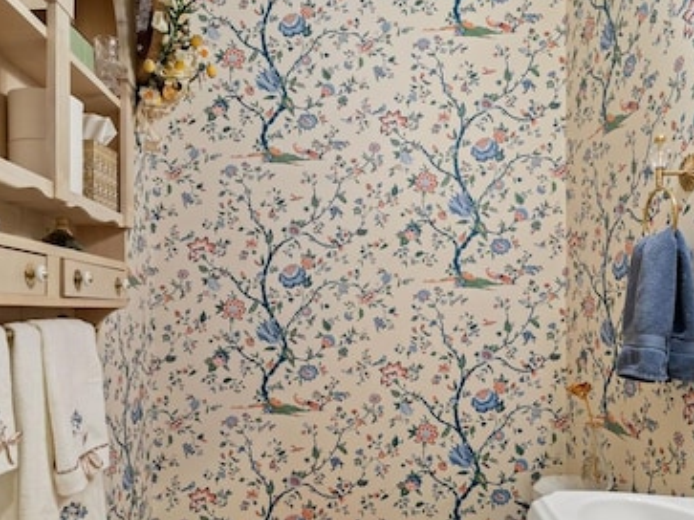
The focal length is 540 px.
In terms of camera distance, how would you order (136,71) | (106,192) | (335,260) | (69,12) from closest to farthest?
(69,12)
(106,192)
(136,71)
(335,260)

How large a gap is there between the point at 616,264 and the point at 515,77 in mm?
814

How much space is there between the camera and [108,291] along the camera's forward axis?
1.29 metres

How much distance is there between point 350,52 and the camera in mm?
2051

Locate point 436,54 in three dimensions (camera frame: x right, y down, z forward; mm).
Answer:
(331, -748, 2056)

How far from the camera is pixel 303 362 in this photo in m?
1.95

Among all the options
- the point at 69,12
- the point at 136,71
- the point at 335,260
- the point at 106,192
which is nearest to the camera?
the point at 69,12

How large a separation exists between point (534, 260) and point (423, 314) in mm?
455

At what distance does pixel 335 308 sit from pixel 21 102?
1.18 m

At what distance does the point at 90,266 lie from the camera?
1.20 m

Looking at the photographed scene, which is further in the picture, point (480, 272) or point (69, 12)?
point (480, 272)

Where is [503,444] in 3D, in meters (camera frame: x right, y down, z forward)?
(0.57, 0.68, 1.92)

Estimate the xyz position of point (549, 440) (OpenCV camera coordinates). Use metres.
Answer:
(0.74, 0.66, 1.92)

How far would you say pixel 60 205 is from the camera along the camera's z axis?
3.62 feet

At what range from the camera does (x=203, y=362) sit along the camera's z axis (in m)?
1.95

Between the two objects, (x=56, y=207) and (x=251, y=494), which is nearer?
(x=56, y=207)

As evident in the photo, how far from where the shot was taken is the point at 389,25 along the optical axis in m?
2.06

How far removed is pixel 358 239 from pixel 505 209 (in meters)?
0.55

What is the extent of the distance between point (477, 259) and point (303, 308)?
0.66 meters

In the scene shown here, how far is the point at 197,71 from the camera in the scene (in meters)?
1.87

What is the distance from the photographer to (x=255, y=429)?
6.34 ft

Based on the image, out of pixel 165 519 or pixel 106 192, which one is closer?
pixel 106 192

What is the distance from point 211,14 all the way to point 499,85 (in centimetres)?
109
